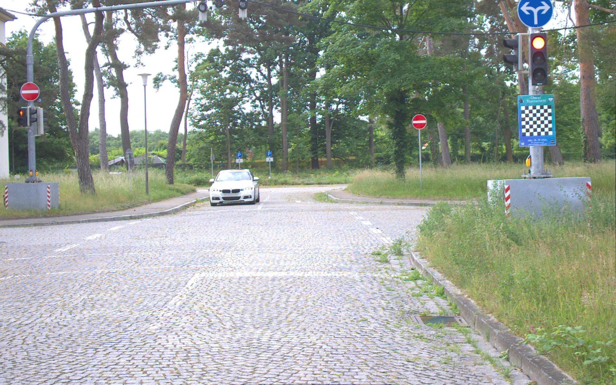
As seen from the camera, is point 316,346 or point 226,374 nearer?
point 226,374

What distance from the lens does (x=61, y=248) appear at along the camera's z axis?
21219 mm

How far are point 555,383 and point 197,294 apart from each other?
595 cm

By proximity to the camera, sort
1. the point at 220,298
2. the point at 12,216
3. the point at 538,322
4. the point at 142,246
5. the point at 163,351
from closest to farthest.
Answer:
the point at 163,351
the point at 538,322
the point at 220,298
the point at 142,246
the point at 12,216

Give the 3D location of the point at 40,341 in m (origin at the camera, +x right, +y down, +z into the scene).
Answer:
(-2.33, 1.33, 9.63)

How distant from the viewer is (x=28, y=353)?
29.5 feet

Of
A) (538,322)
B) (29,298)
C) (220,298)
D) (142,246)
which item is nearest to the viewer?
(538,322)

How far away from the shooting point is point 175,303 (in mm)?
12046

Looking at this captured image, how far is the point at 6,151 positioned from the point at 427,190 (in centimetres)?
3733

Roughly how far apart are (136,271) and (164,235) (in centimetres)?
766

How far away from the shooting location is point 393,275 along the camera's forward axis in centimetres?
1529

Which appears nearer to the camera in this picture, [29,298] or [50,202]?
[29,298]

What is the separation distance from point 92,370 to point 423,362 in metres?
2.56

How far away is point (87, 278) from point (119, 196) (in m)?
26.0

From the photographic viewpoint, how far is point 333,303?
1212cm

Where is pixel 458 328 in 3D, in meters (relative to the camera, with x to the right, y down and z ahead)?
(1.52, 1.39, 10.97)

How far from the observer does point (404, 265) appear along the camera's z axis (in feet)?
54.6

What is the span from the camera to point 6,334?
408 inches

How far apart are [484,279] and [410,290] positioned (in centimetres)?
169

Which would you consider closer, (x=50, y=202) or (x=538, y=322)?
(x=538, y=322)

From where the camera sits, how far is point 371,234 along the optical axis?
22.7 metres

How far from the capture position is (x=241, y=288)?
13.5m

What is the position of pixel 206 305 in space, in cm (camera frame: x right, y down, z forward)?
(-107, 125, 1176)
